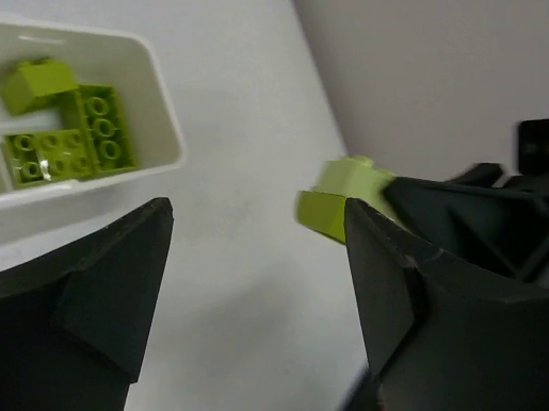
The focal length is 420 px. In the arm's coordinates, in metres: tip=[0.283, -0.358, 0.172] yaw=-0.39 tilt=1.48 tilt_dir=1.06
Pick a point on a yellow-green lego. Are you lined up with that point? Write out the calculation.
Yellow-green lego: pixel (32, 88)
Spot straight below the gripper: (45, 285)
Error right in the image: about -0.050 m
Error up in the image: about 0.098 m
Image right, in the arm's axes = (cos(yaw), sin(yaw)) = (cos(-0.39), sin(-0.39)) = (0.925, -0.380)
Image up, in the arm's axes = (-sin(yaw), cos(yaw)) = (0.380, 0.925)
Move = error right * image right + error up * image up = -0.050 * (0.925, -0.380) + 0.098 * (0.380, 0.925) = (-0.009, 0.110) m
Goal = tip + move = (0.283, -0.358) + (-0.009, 0.110) = (0.274, -0.248) m
Length of the move = sqrt((-0.009)^2 + 0.110^2) = 0.110 m
Lined up (within 0.02 m)? 0.110 >= 0.02, so no
